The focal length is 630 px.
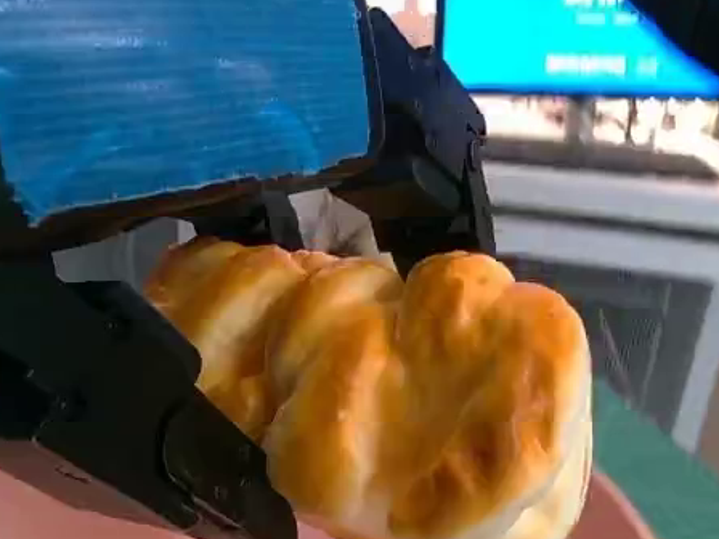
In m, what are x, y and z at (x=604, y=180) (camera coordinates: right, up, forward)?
(0.376, 0.137, 0.958)

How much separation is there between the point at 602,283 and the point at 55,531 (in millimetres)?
1186

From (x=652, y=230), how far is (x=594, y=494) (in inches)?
34.37

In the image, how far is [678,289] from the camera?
1215 mm

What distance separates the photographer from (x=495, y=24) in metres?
1.070

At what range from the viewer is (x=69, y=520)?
201mm

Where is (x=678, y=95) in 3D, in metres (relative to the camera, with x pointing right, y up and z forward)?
(0.532, 0.291, 1.035)

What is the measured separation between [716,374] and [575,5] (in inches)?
29.52

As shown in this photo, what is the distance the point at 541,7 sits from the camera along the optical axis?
41.17 inches

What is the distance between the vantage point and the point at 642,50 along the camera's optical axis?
1.028 m

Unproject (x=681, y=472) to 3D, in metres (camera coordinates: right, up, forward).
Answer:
(0.185, -0.117, 0.355)

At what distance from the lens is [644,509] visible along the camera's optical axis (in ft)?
1.058

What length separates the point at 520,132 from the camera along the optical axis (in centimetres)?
129.5

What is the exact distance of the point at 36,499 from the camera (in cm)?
19.1

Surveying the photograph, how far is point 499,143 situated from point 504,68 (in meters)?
0.129

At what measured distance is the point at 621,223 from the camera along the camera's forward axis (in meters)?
0.978

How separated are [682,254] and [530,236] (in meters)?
0.226
